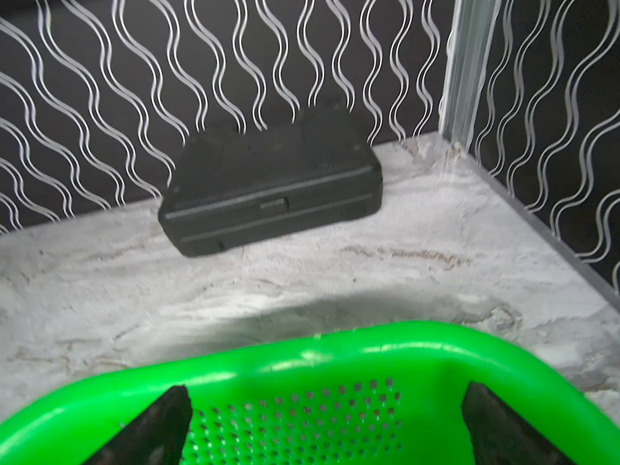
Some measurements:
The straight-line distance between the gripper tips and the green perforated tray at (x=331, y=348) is 2.8 centimetres.
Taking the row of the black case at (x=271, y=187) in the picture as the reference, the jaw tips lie below it.
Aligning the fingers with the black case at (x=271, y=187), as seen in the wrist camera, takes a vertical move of 0.8 centimetres up.
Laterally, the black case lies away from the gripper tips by 6.2 centimetres left.
